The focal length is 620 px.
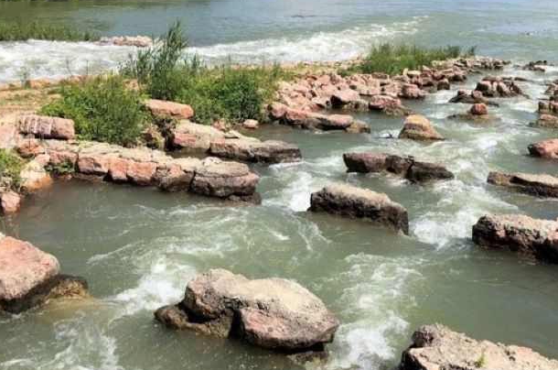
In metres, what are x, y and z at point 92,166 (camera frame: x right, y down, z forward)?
(-4.24, -0.43, 14.38)

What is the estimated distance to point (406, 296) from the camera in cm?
950

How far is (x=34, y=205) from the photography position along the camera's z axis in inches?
506

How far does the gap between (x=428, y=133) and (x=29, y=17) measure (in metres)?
38.1

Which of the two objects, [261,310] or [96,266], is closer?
[261,310]

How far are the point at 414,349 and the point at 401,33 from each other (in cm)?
4200

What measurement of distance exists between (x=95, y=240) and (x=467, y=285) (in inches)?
257

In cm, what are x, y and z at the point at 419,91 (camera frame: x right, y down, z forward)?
(595, -397, 2613)

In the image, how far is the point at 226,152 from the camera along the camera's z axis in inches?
643

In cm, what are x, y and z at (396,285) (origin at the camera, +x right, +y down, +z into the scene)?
(188, 160, 983)

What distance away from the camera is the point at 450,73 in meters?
29.6

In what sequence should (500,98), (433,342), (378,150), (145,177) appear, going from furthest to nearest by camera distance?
(500,98), (378,150), (145,177), (433,342)

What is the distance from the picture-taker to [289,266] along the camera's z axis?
10404mm

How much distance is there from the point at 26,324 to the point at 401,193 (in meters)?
8.50

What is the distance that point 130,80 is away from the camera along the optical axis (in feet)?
64.4

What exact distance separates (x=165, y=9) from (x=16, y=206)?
170 feet

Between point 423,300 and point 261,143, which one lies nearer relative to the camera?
point 423,300

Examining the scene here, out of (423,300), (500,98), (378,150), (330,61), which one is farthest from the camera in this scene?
(330,61)

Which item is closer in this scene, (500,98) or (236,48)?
(500,98)

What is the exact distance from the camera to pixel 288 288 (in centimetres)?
844

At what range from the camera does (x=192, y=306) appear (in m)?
8.41

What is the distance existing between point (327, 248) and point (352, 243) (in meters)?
0.55

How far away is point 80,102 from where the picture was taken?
16365 mm
